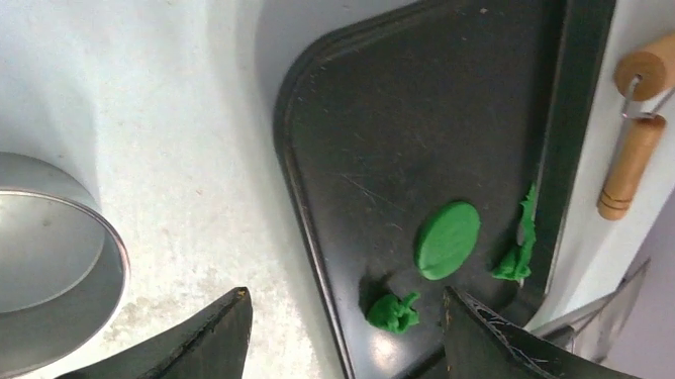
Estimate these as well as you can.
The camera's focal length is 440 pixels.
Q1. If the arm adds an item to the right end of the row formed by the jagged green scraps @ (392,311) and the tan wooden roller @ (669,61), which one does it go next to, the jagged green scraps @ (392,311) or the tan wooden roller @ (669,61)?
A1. the tan wooden roller

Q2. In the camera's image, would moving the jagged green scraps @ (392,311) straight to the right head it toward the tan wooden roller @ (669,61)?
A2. yes

